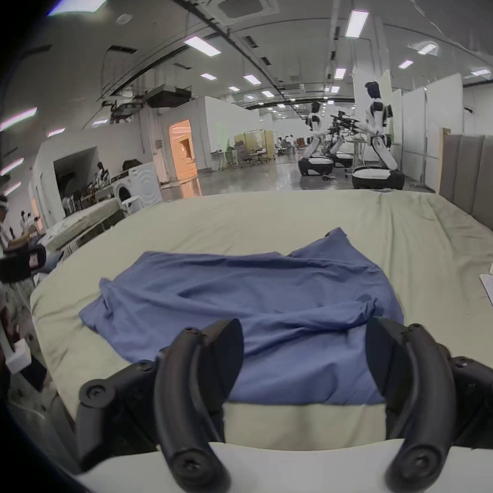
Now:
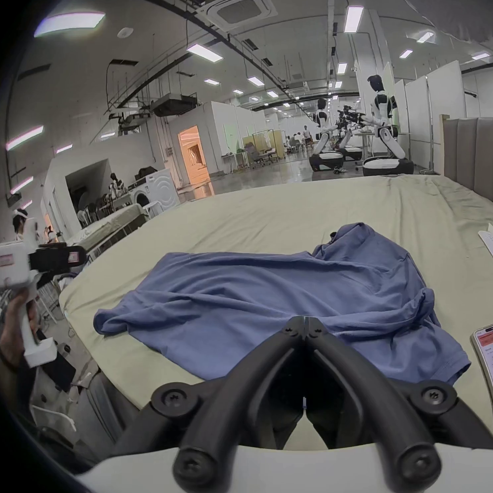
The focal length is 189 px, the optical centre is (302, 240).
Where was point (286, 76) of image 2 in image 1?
[284, 76]
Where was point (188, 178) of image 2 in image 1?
[175, 173]
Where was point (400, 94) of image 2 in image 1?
[397, 103]
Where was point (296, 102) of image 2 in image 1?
[291, 104]
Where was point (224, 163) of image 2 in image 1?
[213, 159]
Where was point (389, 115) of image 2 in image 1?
[383, 124]
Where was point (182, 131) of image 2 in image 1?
[174, 124]
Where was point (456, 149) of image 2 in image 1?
[455, 167]
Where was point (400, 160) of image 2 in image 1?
[392, 171]
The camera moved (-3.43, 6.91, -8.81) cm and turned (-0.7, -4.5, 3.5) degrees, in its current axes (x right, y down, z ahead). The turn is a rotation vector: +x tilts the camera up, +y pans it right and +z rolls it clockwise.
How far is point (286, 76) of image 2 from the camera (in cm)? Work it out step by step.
Same point in image 1: (284, 76)
Lens distortion: too large to triangulate
Depth ≈ 617.0 cm
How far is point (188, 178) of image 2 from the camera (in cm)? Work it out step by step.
Same point in image 1: (175, 173)
Lens distortion: too large to triangulate
Depth ≈ 679.6 cm
